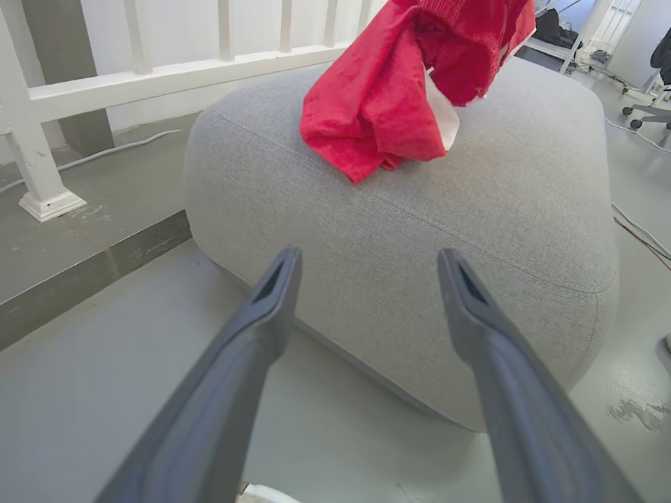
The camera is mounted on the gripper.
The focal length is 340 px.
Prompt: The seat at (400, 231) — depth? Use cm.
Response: 33.4 cm

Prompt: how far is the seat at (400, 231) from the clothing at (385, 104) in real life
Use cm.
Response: 12.3 cm

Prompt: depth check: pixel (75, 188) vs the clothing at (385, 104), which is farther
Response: pixel (75, 188)

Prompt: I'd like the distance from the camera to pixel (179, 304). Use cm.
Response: 58.4 cm

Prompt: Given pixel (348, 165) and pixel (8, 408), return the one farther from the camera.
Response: pixel (8, 408)

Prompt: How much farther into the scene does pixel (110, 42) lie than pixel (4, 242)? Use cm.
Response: 18.3 cm

